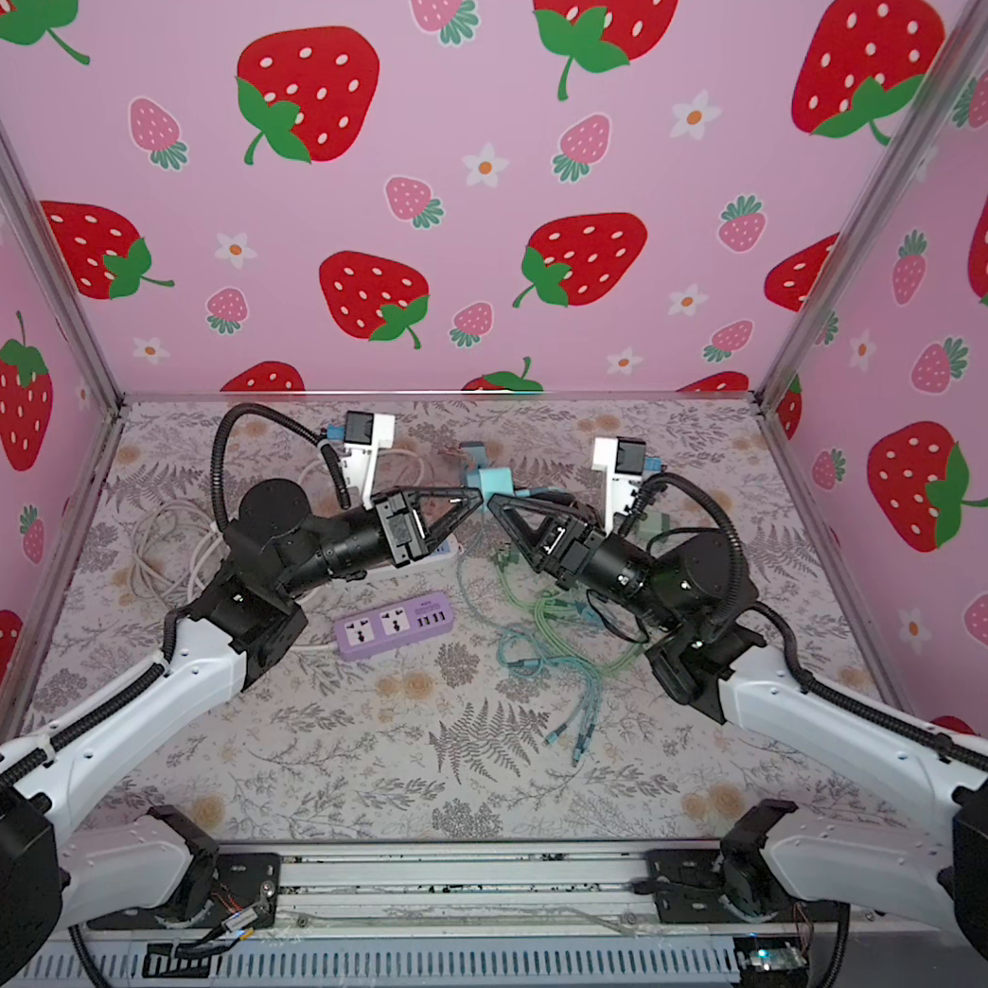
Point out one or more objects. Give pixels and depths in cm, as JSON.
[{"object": "aluminium base rail", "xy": [342, 918], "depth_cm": 74.1}, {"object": "purple power strip", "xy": [382, 630], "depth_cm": 92.6}]
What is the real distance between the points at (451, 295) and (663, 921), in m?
0.878
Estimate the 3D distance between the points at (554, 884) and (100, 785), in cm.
54.5
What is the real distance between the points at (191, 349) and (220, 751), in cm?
66.6
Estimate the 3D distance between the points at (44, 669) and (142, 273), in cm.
60.0
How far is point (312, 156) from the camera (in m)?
0.944
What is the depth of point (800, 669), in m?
0.561
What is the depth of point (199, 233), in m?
1.037
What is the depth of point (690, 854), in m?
0.776
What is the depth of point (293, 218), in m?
1.011
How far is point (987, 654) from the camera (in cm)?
80.0
